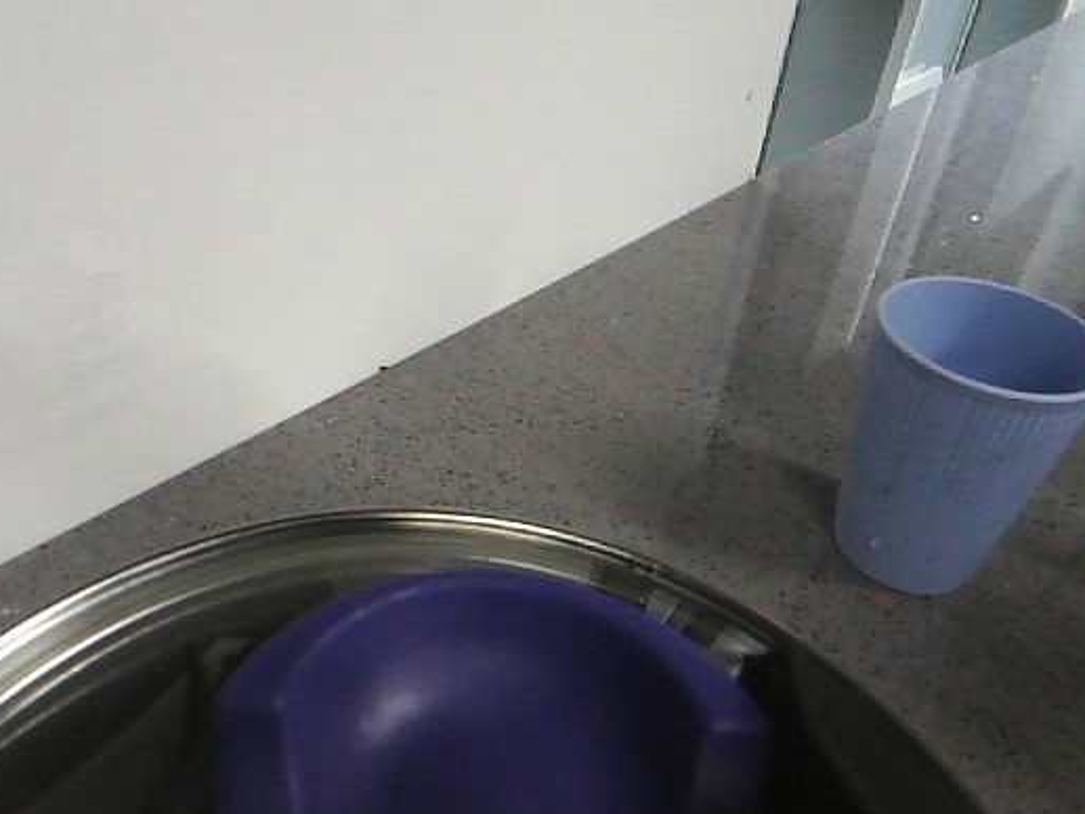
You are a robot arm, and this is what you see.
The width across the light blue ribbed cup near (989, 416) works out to 72 mm.
